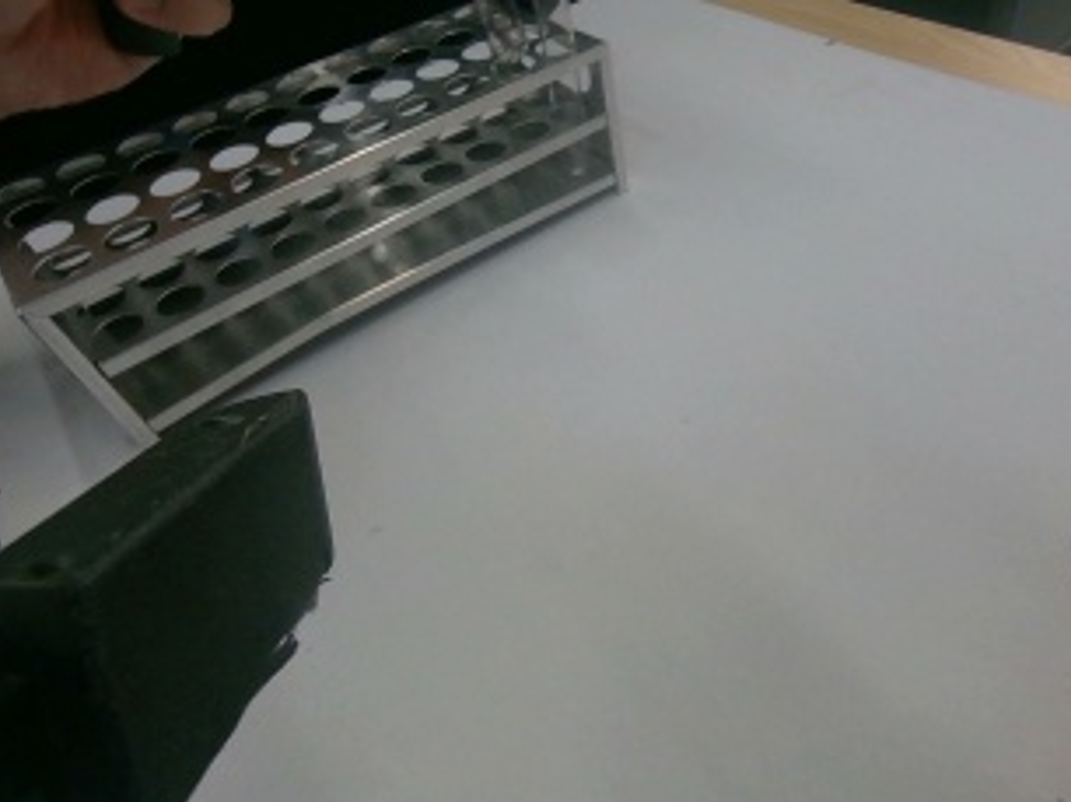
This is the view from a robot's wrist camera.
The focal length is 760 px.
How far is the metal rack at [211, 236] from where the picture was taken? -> approx. 27.0 centimeters
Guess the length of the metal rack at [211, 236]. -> approx. 24.3 centimeters
